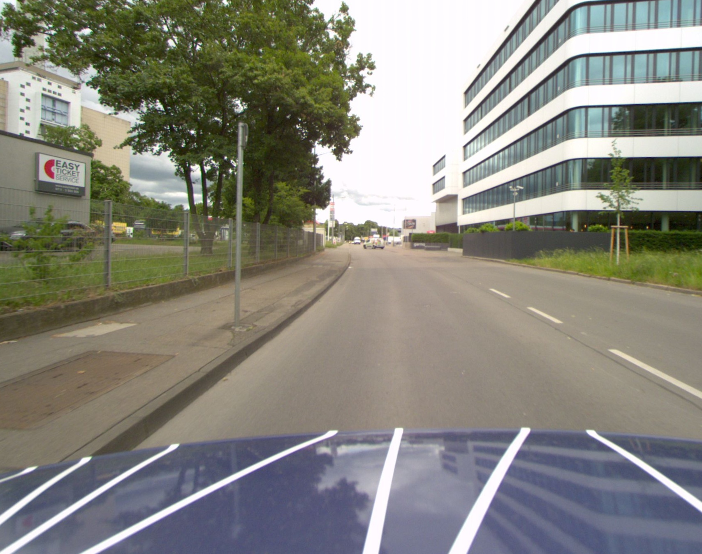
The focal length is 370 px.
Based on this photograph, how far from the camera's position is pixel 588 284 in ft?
39.0

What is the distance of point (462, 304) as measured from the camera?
9.02 m

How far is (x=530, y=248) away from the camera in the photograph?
2120cm

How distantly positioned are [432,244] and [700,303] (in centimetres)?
4946

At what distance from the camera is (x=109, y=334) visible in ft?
20.8

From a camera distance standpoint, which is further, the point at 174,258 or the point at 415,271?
the point at 415,271

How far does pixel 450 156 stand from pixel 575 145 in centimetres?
3310

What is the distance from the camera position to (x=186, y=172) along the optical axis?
12.6m

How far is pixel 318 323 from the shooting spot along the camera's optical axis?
7.87 meters

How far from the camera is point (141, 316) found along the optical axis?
25.2 feet

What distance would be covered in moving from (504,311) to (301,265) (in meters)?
14.0

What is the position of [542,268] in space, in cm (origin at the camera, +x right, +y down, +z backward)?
(938, -41, -1710)

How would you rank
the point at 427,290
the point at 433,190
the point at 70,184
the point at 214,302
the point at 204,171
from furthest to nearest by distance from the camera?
the point at 433,190 > the point at 70,184 > the point at 204,171 > the point at 427,290 > the point at 214,302

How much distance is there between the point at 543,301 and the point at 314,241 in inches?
865

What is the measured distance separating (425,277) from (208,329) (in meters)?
10.3

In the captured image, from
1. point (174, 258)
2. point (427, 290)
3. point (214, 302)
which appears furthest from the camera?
point (427, 290)

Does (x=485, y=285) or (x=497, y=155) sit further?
(x=497, y=155)

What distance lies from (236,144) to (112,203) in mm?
52882

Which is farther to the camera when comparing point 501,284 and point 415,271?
point 415,271

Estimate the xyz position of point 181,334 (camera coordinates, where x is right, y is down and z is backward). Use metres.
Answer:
(-2.56, 0.85, -6.36)

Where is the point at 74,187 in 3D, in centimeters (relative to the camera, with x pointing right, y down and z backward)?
(-1502, -507, -2265)

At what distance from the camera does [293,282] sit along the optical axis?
1321 cm

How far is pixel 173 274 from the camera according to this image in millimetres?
9785
